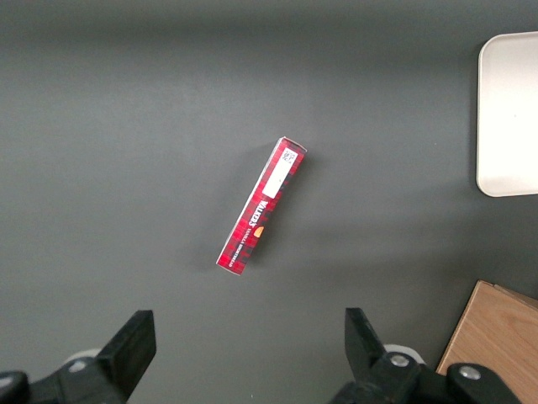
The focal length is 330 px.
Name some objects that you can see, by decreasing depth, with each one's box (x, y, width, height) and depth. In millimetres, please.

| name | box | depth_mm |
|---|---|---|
| white tray | [477, 32, 61, 165] | 553 |
| wooden box | [437, 281, 101, 123] | 516 |
| red plaid box | [216, 137, 91, 138] | 467 |

